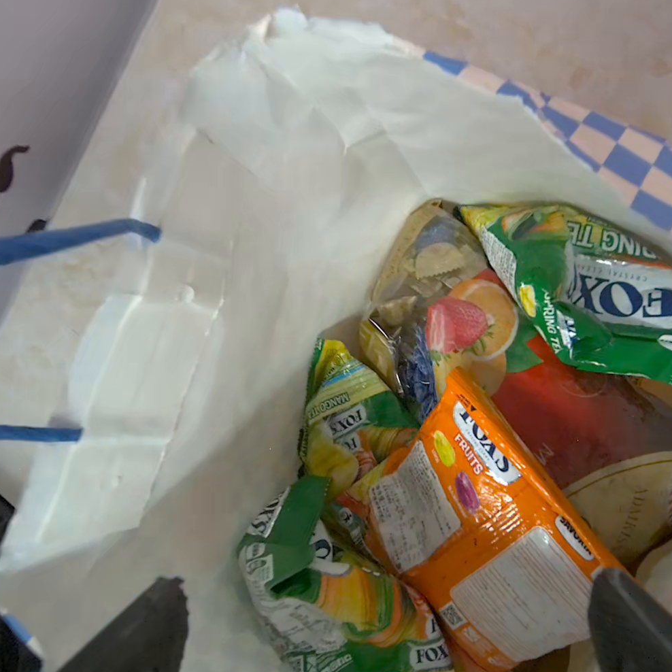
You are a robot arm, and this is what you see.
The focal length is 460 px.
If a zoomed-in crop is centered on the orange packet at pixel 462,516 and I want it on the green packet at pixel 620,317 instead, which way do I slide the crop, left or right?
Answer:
right
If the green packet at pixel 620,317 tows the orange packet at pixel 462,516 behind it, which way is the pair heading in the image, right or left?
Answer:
right
